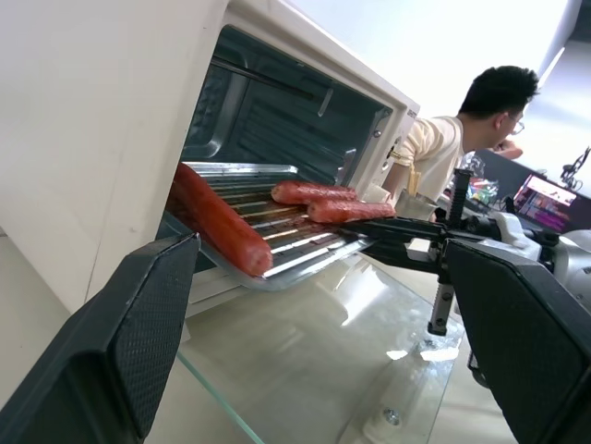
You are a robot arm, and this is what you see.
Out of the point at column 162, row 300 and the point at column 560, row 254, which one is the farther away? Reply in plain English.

As for the point at column 162, row 300 and the point at column 560, row 254, the farther away is the point at column 560, row 254.

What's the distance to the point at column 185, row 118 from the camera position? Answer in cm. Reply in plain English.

The point at column 185, row 118 sits 15 centimetres from the camera.

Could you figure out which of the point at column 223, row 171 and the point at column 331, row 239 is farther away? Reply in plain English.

Of the point at column 223, row 171 and the point at column 331, row 239, the more distant from the viewpoint is the point at column 223, row 171.

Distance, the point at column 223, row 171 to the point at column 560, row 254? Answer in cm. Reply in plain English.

The actual distance between the point at column 223, row 171 and the point at column 560, row 254 is close to 28 centimetres.

